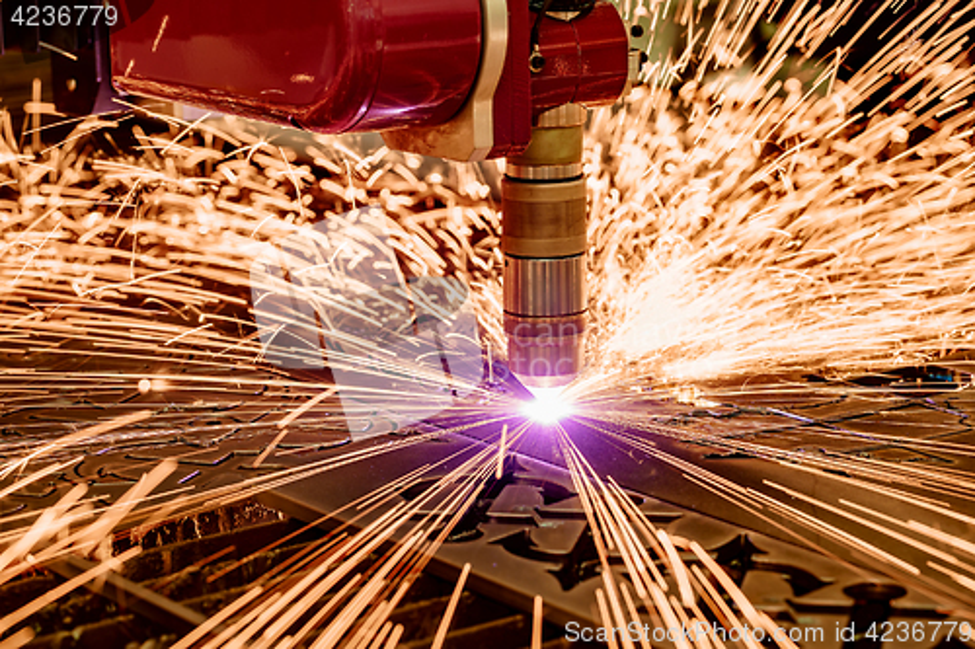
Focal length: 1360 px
How wide is the metal torch nozzle located at (546, 252), for grasping purposes in centimetres?
Answer:
4.9 centimetres
Can you tell how far the metal torch nozzle located at (546, 252) is from the camera in centimetres?
Answer:
80.6 centimetres
In the real world, how long is the metal torch nozzle located at (546, 252) in centimetres?
Answer:
16.5 centimetres
